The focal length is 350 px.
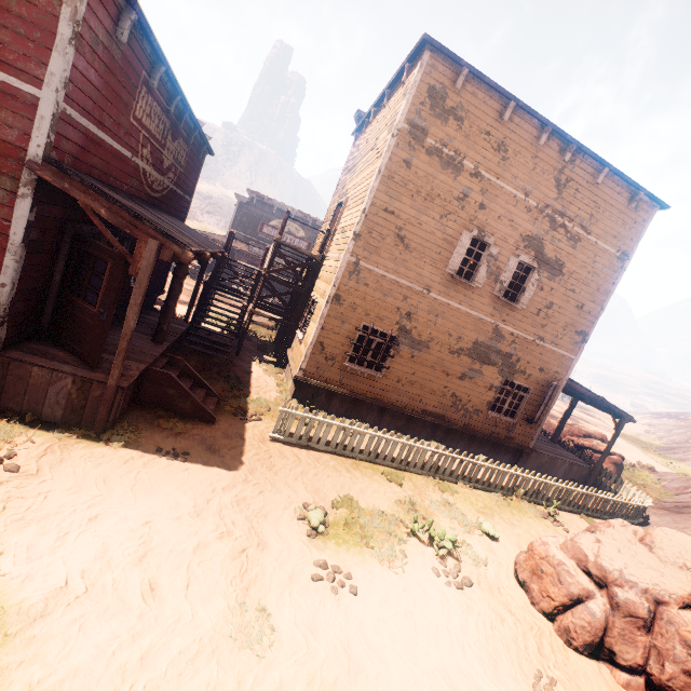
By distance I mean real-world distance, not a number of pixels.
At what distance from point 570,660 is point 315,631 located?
4.44 metres

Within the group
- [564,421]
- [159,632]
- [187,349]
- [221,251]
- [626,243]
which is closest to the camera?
[159,632]

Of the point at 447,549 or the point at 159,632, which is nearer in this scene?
the point at 159,632

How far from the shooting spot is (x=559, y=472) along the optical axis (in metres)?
14.7

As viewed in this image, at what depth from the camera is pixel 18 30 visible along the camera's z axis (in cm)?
475

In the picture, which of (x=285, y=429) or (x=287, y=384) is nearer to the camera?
(x=285, y=429)

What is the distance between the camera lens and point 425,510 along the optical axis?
8164mm

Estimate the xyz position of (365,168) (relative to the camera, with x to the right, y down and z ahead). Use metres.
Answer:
(0.69, -6.12, 11.98)

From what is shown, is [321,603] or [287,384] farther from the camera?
[287,384]

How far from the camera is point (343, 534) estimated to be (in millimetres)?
6246

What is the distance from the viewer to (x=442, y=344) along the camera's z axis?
1195 centimetres

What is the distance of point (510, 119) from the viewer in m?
10.5

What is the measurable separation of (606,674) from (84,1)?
1293cm

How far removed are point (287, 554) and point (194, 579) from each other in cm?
142

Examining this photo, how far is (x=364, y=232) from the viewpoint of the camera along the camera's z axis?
10.4m

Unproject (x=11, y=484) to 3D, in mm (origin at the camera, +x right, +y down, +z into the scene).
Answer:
(-4473, 1857, 4625)

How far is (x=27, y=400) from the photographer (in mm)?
5914

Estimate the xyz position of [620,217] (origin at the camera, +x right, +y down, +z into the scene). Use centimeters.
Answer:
(974, -454, 1225)

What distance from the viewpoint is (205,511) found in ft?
18.1

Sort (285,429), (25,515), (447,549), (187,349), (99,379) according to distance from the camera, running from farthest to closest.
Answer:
1. (187,349)
2. (285,429)
3. (447,549)
4. (99,379)
5. (25,515)

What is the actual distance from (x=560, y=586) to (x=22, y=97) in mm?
11570

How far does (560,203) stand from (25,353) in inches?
583

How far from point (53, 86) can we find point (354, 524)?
332 inches
